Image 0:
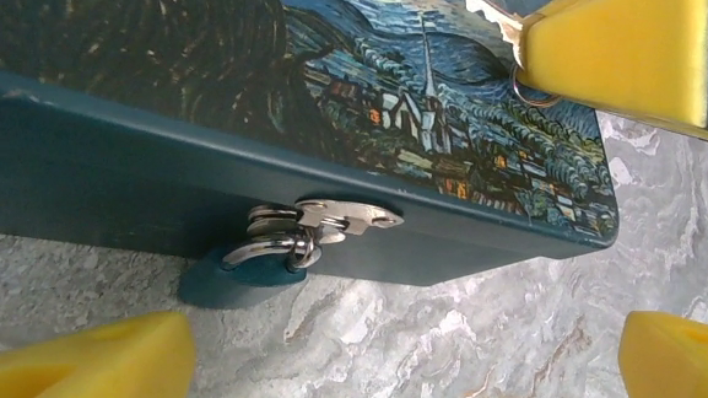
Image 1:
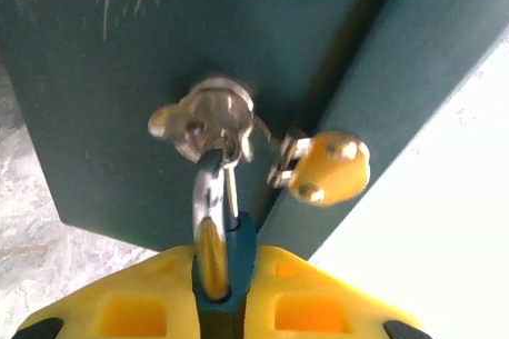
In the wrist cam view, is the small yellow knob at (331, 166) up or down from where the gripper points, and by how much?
Up 1.0 inches.
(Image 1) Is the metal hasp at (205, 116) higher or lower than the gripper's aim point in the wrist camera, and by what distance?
Up 1.4 inches.
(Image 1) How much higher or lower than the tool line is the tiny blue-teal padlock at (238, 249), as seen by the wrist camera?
Up 0.6 inches.
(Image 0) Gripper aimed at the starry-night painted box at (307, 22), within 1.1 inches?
No.
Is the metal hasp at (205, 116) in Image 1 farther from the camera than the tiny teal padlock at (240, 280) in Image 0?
No.
